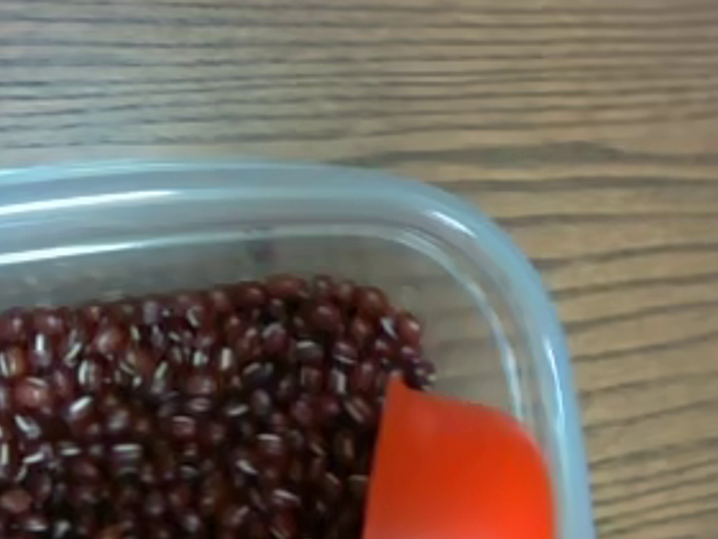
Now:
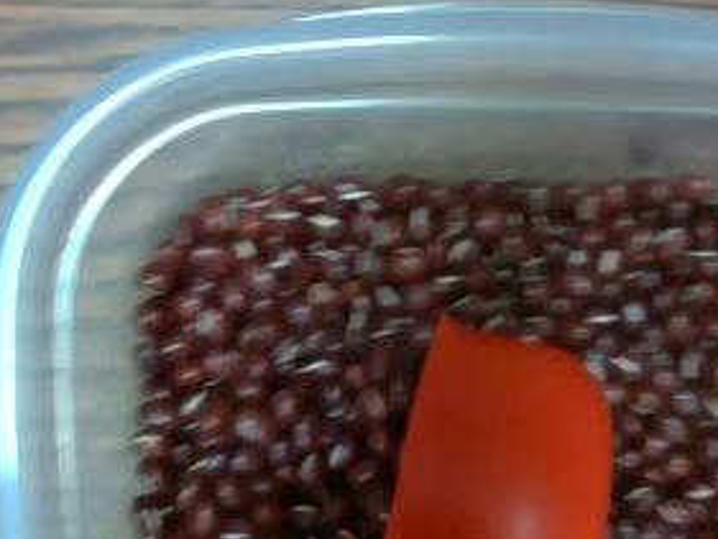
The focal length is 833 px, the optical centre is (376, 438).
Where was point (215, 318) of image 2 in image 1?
out of view
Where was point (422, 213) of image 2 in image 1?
[41, 341]
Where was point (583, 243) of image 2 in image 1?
[200, 346]
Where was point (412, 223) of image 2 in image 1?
[34, 351]
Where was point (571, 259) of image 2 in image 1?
[195, 360]
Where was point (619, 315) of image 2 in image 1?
[248, 405]
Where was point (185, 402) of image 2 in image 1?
out of view
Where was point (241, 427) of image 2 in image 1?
out of view
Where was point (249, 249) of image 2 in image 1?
out of view
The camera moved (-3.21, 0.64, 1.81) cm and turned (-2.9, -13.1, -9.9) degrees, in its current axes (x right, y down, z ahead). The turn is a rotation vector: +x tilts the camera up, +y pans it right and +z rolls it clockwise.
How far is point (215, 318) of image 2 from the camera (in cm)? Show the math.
In image 1: out of view, so can't triangulate
Depth ≈ 15.1 cm
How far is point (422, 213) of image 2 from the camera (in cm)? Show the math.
In image 1: (41, 341)
Lens distortion: small
Corrected for the turn = (41, 341) rotated by (2.9, 13.1, 9.9) degrees = (268, 267)
Parallax in x = 268 - 422 = -154 px
Pixels from centre = 268 - 376 = -108 px
Depth = (focal length · move right - pixels from centre · move ahead) / parallax = (833 · (-3.21) - (-108) · 1.81) / (-154) = (-2673.93 - (-195.48)) / (-154) = -2478.45 / (-154) = 16.1 cm
